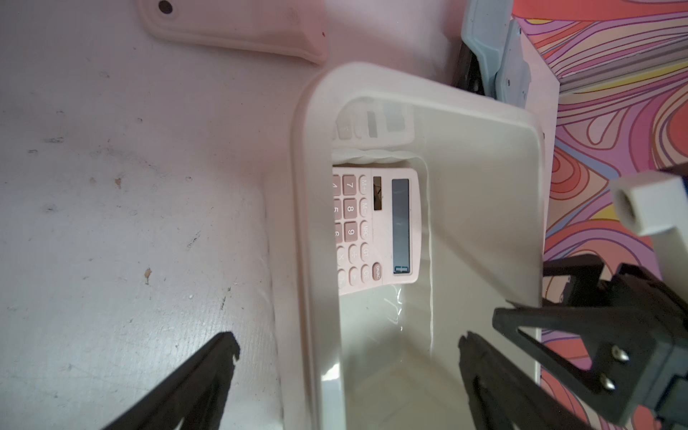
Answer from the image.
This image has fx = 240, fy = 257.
- the white calculator at x=378, y=226 lateral offset from jaws (centimetres; count right as positive): +3
- the white calculator at x=378, y=226 distance along gripper axis (centimetres): 15
